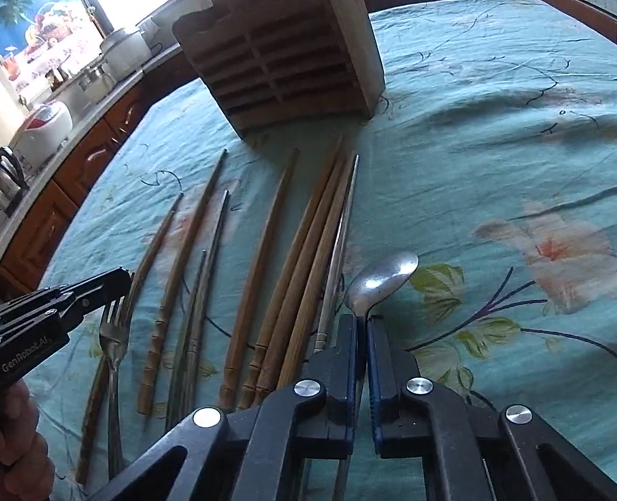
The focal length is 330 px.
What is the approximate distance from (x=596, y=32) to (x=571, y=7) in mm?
130

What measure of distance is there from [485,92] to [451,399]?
218 millimetres

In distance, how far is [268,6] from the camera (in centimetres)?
17.9

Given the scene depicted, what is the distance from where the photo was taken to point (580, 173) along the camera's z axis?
0.127 metres

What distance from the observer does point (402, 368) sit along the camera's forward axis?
0.086 metres

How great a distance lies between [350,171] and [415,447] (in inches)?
6.59

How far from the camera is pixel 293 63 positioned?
8.54 inches

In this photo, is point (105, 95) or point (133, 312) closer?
point (133, 312)

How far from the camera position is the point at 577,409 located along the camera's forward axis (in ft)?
0.248

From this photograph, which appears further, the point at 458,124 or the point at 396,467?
the point at 458,124

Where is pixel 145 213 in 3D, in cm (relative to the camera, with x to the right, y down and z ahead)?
(-16.5, -3.6, 29.6)

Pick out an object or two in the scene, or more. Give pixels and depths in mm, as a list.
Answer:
- metal spoon (388,274): 130 mm
- fork (114,326): 177 mm

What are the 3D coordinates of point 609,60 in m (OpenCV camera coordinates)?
(0.278, -0.184, 0.165)

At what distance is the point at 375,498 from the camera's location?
0.301ft

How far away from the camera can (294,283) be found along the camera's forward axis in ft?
0.535

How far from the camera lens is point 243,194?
0.237m

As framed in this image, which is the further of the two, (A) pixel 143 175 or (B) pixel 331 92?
(A) pixel 143 175

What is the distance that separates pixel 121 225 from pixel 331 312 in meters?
0.274
